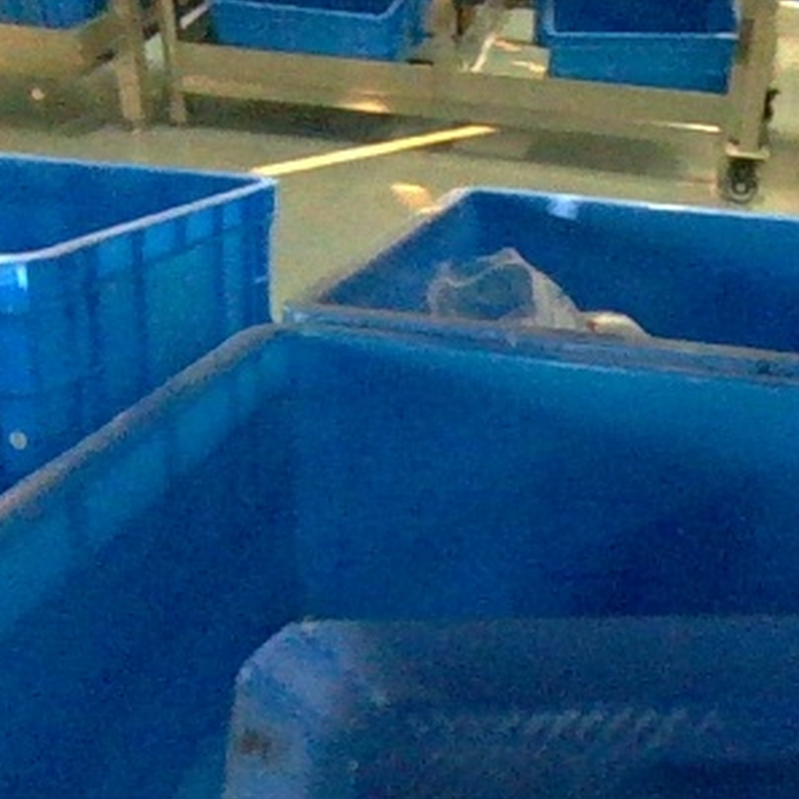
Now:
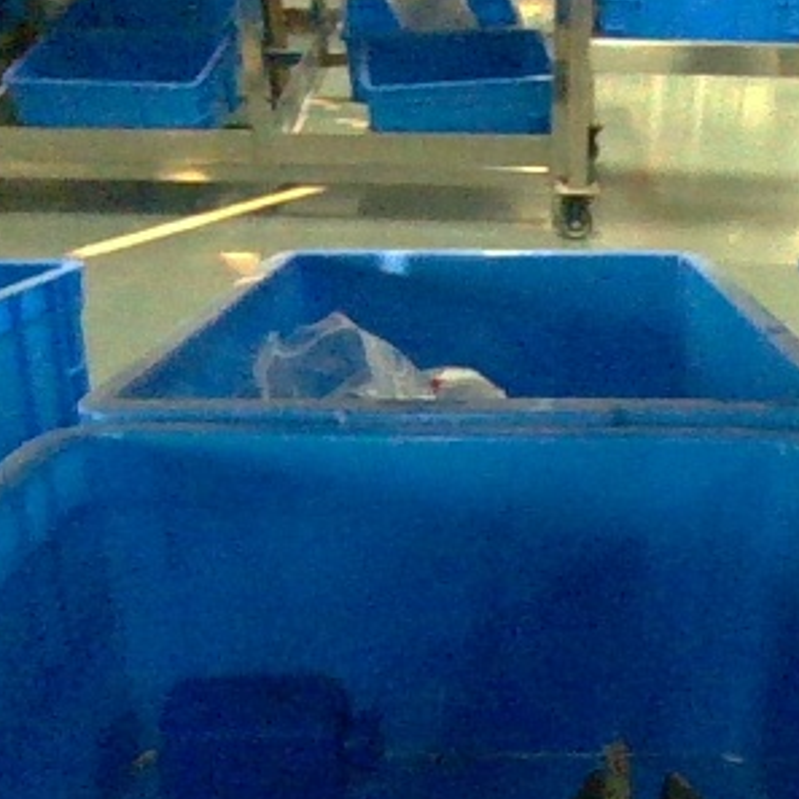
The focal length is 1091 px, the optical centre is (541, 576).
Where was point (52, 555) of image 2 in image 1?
[253, 431]
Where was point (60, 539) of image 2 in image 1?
[260, 418]
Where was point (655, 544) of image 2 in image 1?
[783, 487]
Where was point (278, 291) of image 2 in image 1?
[454, 223]
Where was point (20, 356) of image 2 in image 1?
[217, 261]
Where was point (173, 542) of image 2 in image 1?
[351, 434]
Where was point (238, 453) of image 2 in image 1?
[418, 361]
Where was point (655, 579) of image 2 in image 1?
[778, 519]
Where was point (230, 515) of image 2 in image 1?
[403, 416]
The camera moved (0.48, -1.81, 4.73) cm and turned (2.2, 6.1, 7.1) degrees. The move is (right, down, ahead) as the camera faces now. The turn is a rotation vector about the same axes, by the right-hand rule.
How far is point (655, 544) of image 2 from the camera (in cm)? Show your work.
In image 1: (783, 487)
Lens distortion: small
With the camera's turn undone = (783, 487) rotated by (-2.2, -6.1, -7.1) degrees = (653, 509)
Parallax in y = 509 - 544 = -35 px
Pixels from centre = 509 - 576 = -67 px
Depth = (focal length * move down - pixels from centre * move ahead) / parallax = (1091 * (-1.81) - (-67) * 4.73) / (-35) = (-1974.71 - (-316.91)) / (-35) = -1657.8 / (-35) = 47.4 cm
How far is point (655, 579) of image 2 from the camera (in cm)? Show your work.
In image 1: (778, 519)
Lens distortion: small
With the camera's turn undone = (778, 519) rotated by (-2.2, -6.1, -7.1) degrees = (653, 540)
Parallax in y = 540 - 579 = -39 px
Pixels from centre = 540 - 576 = -36 px
Depth = (focal length * move down - pixels from centre * move ahead) / parallax = (1091 * (-1.81) - (-36) * 4.73) / (-39) = (-1974.71 - (-170.28)) / (-39) = -1804.43 / (-39) = 46.3 cm
